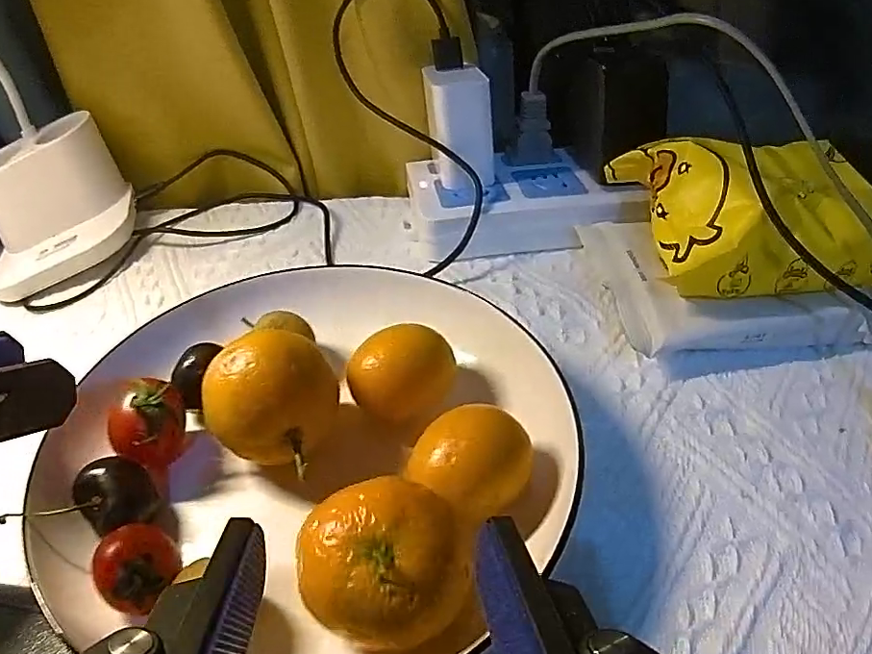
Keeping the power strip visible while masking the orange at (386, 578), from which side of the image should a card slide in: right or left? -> left
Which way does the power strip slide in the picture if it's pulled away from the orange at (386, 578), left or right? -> right
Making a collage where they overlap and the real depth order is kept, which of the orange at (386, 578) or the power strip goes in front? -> the orange
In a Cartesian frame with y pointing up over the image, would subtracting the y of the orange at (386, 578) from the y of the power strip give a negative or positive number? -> positive
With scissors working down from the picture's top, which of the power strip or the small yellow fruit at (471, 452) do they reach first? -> the power strip
